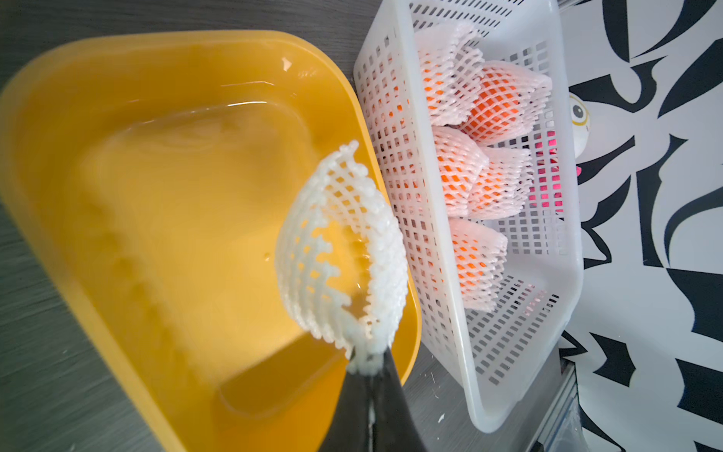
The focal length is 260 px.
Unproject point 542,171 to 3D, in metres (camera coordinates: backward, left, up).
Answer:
(-0.322, -0.232, 0.066)

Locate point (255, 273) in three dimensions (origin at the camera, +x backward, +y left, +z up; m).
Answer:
(-0.196, 0.080, -0.033)

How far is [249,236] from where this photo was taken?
7.59 inches

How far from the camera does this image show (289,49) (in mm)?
147

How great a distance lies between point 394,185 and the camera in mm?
199

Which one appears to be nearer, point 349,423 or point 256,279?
point 349,423

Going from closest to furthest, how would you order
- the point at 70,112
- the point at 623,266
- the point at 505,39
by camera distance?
the point at 70,112
the point at 505,39
the point at 623,266

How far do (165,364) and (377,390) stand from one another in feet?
0.473

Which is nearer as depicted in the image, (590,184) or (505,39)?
(505,39)

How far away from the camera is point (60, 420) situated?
145 millimetres

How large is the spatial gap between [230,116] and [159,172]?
0.057m

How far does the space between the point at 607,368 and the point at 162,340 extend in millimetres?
801

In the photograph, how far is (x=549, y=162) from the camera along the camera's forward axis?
31.1cm

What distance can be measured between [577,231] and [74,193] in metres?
0.458

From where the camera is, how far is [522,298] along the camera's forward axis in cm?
32.2

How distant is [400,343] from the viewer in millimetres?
212

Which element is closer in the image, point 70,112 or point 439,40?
point 70,112

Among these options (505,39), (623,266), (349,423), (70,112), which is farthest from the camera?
(623,266)

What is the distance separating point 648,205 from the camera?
43.5cm

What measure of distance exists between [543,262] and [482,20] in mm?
292

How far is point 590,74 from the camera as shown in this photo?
0.443 meters

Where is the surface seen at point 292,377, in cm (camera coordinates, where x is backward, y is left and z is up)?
(-21.4, 5.6, -11.5)

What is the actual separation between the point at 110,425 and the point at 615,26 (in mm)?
742
